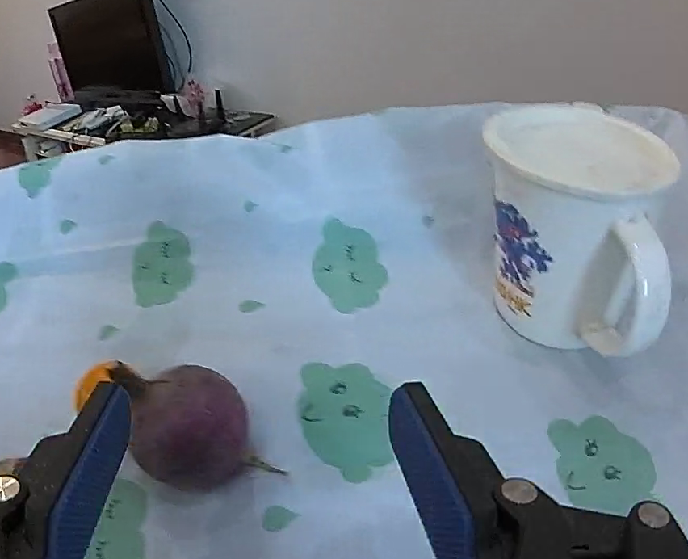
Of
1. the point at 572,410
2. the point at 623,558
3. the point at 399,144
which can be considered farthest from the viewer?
the point at 399,144

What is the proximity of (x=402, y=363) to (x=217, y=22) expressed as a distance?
5.153ft

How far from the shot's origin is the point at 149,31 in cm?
146.2

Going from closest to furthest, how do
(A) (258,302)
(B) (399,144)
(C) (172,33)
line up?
(A) (258,302)
(B) (399,144)
(C) (172,33)

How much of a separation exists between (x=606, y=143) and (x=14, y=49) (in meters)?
3.340

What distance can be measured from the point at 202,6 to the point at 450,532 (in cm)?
174.5

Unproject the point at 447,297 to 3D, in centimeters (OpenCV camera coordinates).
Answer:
(5.8, 1.0, 27.5)

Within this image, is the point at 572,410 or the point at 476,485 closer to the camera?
the point at 476,485

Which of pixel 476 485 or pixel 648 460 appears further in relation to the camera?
pixel 648 460

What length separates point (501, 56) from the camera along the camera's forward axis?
3.460 feet

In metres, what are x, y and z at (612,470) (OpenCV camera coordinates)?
(0.115, 0.079, 0.175)

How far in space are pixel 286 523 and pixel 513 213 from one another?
0.159 metres

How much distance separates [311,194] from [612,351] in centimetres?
20.3

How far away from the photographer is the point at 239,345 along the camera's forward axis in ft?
0.839

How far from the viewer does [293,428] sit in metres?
0.209

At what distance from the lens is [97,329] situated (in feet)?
0.879

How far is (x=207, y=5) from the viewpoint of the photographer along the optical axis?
1.434m

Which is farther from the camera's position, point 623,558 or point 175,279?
point 175,279

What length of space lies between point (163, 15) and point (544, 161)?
1801mm

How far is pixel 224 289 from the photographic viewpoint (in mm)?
294

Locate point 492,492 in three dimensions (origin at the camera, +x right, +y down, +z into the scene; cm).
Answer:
(2.7, 3.7, 7.9)

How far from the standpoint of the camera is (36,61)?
227.2cm

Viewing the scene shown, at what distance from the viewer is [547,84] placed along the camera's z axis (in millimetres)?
1029
